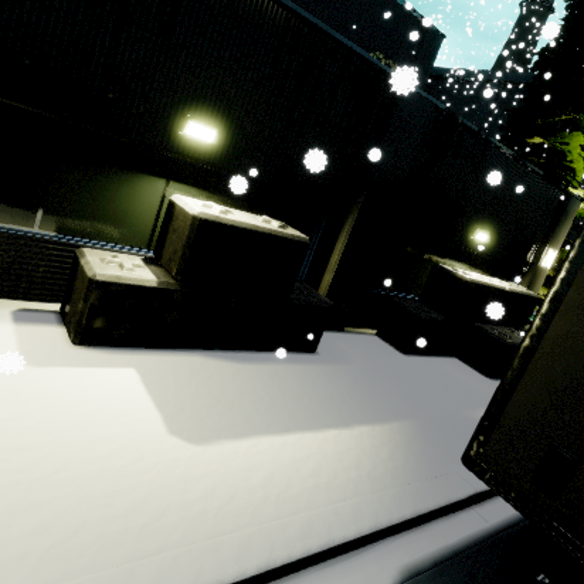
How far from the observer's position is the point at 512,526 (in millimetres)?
5604

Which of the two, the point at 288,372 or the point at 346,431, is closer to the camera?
the point at 346,431

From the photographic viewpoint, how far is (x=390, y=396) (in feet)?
24.3

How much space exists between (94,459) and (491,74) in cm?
4165

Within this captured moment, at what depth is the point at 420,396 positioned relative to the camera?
7848 millimetres

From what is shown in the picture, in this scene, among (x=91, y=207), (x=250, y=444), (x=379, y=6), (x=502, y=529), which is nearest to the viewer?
(x=250, y=444)

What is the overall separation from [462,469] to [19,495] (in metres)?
4.99

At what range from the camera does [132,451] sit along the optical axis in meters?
4.29

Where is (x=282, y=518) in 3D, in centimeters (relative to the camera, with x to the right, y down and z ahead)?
(-7, 199, 414)

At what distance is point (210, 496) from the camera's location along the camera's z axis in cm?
410

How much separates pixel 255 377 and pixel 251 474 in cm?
199

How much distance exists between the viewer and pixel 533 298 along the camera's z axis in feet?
39.4

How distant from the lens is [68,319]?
5.82 m

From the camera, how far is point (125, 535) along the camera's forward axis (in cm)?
347

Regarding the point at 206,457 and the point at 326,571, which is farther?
the point at 206,457

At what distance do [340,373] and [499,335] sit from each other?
15.8 feet

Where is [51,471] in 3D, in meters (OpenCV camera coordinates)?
(-1.90, 1.41, 3.78)

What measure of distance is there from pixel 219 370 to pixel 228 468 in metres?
1.89

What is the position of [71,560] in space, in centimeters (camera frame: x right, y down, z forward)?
(-145, 177, 317)

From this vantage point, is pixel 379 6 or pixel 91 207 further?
pixel 379 6

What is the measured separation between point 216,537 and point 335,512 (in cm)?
122

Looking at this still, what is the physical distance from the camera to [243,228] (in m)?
6.17

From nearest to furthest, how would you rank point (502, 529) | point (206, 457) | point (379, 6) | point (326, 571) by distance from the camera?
point (326, 571) → point (206, 457) → point (502, 529) → point (379, 6)
